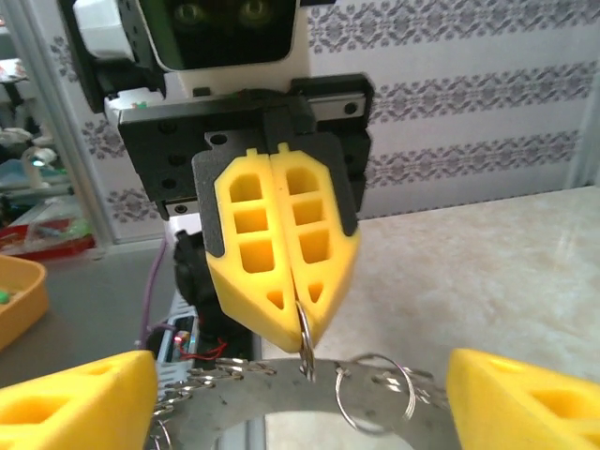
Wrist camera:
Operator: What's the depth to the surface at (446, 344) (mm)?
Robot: 429
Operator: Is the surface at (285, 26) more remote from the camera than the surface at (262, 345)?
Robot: No.
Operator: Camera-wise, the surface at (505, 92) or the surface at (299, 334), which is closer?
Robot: surface at (299, 334)
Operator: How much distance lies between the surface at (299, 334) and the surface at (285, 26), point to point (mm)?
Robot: 94
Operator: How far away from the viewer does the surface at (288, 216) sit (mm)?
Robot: 120
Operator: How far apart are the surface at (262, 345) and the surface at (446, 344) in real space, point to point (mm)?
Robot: 219
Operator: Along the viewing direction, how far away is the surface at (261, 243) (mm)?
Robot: 117
